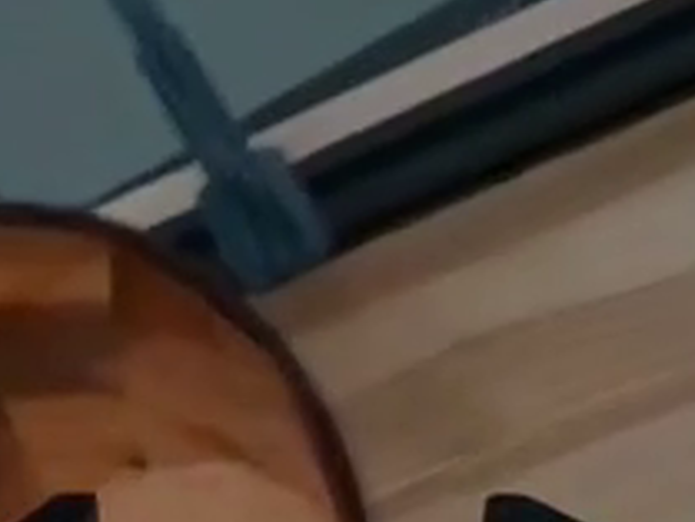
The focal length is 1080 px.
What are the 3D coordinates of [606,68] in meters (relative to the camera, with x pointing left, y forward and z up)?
(-0.058, 0.263, 0.044)

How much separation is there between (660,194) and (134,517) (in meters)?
0.144

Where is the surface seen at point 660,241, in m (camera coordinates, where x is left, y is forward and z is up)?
(-0.071, 0.259, 0.004)

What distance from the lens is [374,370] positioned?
25.6 cm

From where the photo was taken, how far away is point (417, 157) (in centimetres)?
26.0

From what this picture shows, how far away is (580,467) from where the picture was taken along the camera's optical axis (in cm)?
24.3

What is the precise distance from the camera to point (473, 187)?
0.269 metres

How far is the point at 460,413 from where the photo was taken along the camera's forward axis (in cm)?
25.0

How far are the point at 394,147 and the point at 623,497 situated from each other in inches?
3.73

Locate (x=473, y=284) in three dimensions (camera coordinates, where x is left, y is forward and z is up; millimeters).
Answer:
(-29, 261, -6)

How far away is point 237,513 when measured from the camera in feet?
0.790

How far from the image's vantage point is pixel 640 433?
244 millimetres

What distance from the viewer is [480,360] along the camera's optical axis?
254 millimetres

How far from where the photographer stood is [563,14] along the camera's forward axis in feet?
0.886
